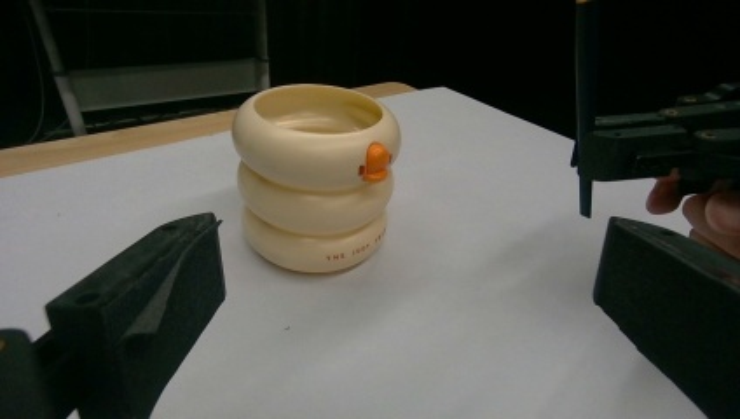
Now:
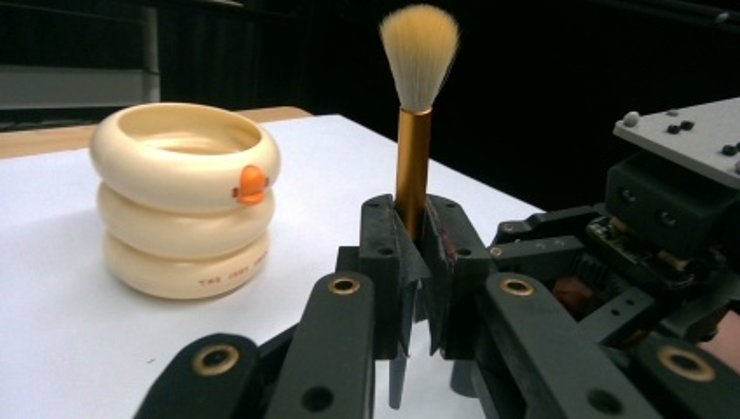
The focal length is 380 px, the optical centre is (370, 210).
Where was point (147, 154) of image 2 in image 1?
[281, 135]
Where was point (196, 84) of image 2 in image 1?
[300, 68]
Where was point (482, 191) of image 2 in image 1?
hidden
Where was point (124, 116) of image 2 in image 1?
[258, 99]
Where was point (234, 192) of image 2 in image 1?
[360, 170]
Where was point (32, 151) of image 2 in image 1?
[179, 137]
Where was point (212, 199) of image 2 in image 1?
[339, 177]
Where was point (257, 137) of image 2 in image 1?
[377, 112]
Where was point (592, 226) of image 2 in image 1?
moved
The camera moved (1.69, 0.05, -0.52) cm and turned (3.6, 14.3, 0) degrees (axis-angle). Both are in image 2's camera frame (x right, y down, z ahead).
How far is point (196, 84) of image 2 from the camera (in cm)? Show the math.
Same point in image 1: (300, 68)
Lens distortion: small
With the camera's turn undone = (300, 68) rotated by (-3.6, -14.3, 0) degrees = (198, 84)
Parallax in x = 198 - 196 = 2 px, too small to triangulate
Depth by eye ≈ 206.6 cm
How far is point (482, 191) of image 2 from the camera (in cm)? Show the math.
Same point in image 1: hidden, so can't triangulate
Depth by eye ≈ 52.3 cm
